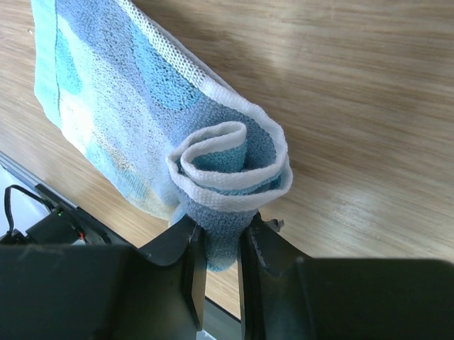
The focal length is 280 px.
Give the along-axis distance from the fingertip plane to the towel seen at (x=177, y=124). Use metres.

0.016 m

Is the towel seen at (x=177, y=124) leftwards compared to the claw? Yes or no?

Yes

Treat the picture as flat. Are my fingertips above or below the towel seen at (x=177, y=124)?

Below

